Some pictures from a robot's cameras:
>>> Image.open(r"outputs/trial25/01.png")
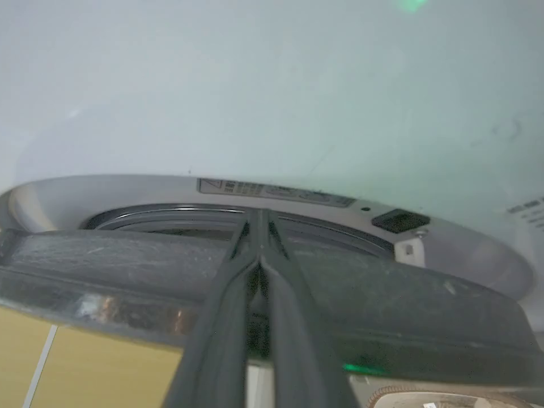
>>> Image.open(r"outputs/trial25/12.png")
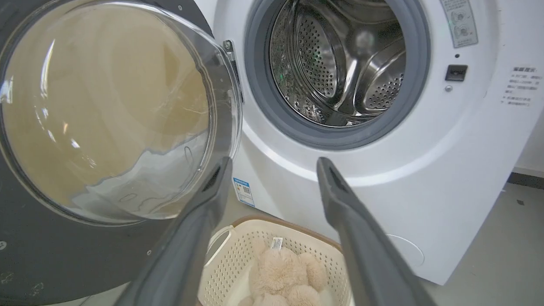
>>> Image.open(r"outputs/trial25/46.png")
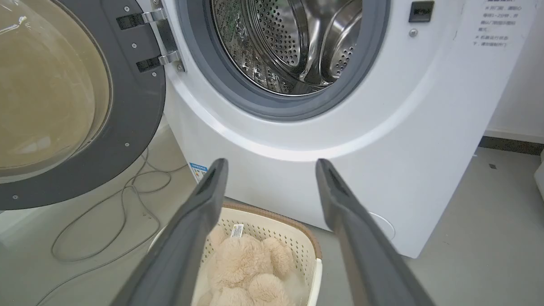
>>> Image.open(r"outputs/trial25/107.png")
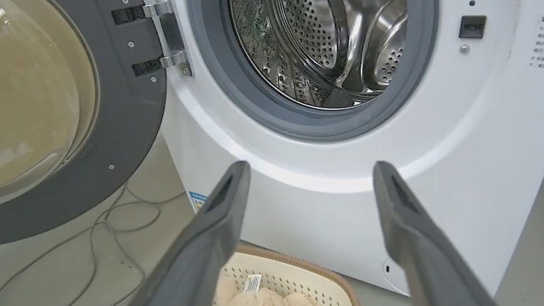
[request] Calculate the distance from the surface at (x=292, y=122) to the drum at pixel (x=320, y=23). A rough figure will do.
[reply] 39 cm
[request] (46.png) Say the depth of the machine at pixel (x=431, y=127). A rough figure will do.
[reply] Roughly 29 cm.
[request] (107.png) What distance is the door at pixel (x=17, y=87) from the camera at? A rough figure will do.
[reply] Close to 40 cm.
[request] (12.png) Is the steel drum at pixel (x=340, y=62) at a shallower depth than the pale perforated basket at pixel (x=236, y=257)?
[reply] No
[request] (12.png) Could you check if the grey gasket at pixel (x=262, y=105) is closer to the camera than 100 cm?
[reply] Yes
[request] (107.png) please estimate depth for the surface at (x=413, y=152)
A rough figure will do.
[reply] Close to 39 cm.
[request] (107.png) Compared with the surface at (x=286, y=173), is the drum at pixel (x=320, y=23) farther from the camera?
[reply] Yes
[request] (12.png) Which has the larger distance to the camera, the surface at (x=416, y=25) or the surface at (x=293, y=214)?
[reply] The surface at (x=293, y=214) is the more distant one.
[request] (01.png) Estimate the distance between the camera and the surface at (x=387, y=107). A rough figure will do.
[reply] About 8 cm.
